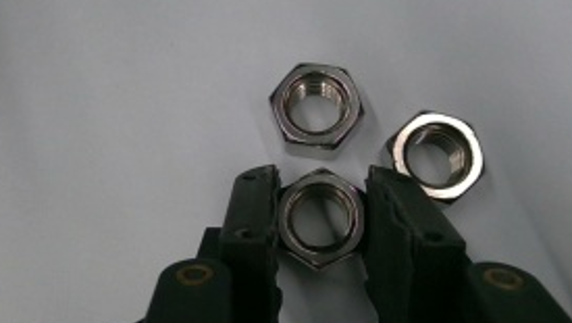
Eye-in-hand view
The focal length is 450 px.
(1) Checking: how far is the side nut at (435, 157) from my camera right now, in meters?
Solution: 0.115 m
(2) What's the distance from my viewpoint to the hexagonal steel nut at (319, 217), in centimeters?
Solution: 11.0 cm
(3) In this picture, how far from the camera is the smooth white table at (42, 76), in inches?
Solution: 5.0 in
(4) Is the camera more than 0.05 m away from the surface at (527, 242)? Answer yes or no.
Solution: yes
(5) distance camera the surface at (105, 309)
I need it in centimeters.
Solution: 11.2 cm
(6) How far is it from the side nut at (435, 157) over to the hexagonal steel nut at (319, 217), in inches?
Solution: 1.3 in
